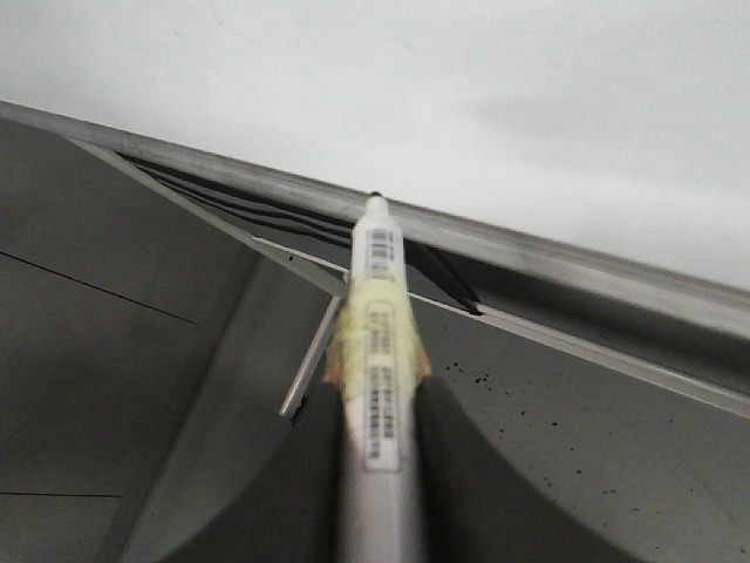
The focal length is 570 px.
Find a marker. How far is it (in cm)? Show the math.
Position in the image: (377, 305)
Edge pixels: (325, 377), (423, 377)
Span in the image = 423 − 325 = 98 px
Physical span ≈ 2.0 cm
Depth = focal length × physical span / span in the image = 570 × 2.0 / 98 = 11.6 cm
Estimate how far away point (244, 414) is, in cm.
131.0
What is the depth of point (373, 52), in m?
0.244
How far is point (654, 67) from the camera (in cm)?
17.9
